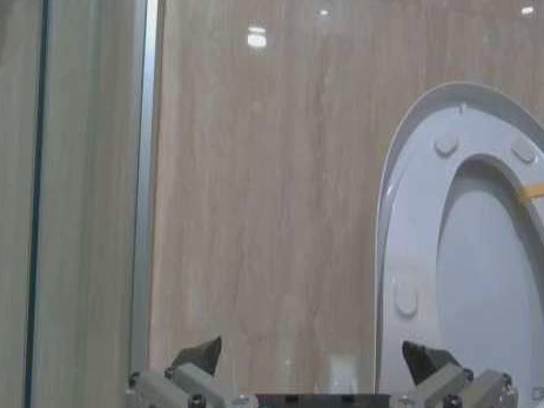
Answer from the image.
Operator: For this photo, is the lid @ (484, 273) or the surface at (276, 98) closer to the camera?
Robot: the lid @ (484, 273)
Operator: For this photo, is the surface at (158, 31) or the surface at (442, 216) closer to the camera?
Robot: the surface at (442, 216)
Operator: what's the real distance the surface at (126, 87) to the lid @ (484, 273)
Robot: about 68.8 centimeters
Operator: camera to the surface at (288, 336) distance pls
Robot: about 79.9 centimeters
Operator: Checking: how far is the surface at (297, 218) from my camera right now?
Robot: about 82.8 centimeters
